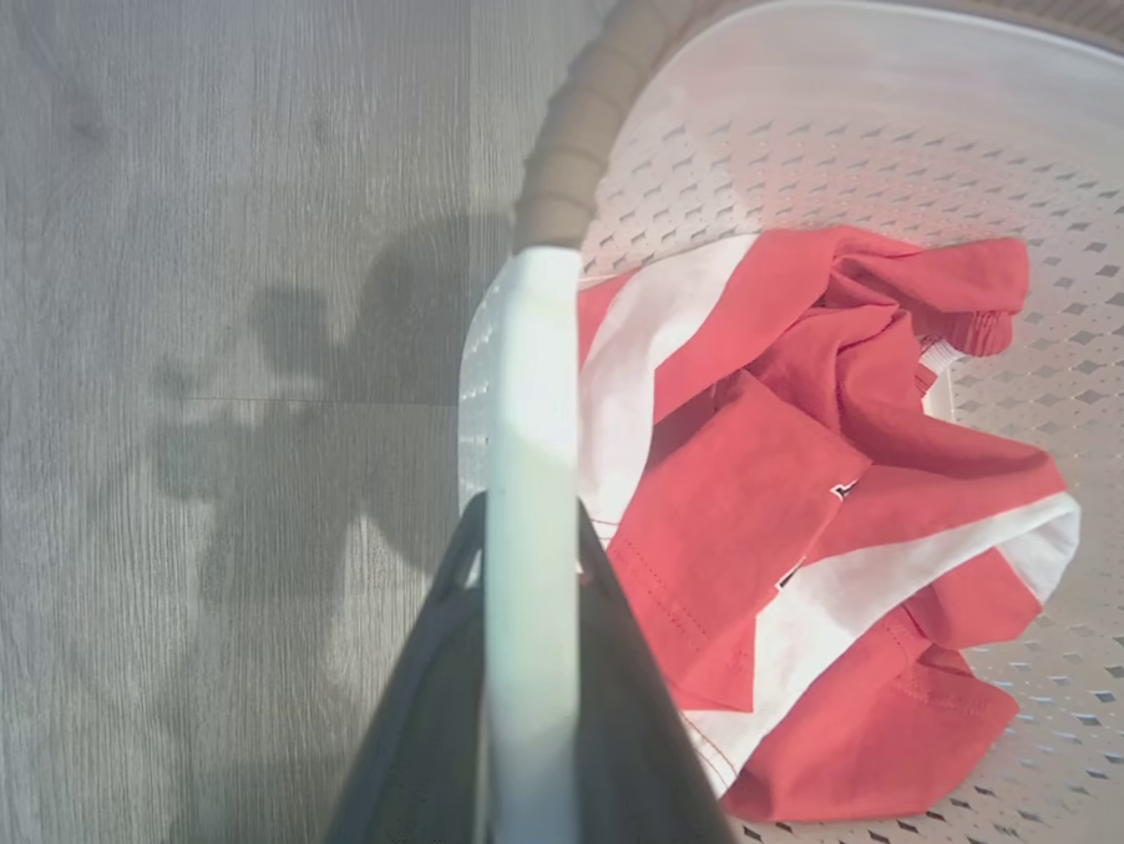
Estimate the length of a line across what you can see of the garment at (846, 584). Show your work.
Real span ≈ 19.3 cm
Endpoints: (774, 232), (894, 813)
Span in pixels = √((894 − 774)² + (813 − 232)²) = 593 px
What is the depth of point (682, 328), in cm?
18.9
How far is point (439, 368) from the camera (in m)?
0.42
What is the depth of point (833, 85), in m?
0.14
